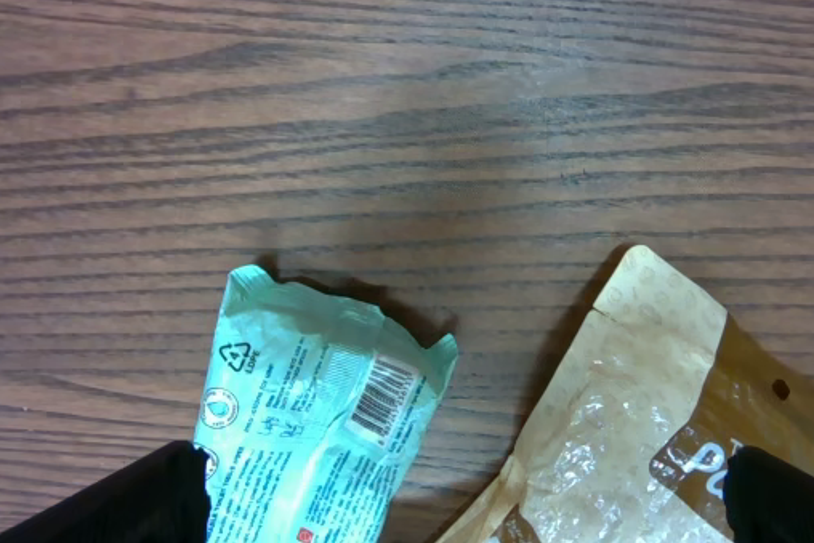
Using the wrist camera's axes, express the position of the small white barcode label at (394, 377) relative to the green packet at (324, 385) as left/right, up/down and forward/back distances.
Right: 0.022 m, up: 0.002 m, forward: 0.002 m
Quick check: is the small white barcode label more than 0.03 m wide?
No
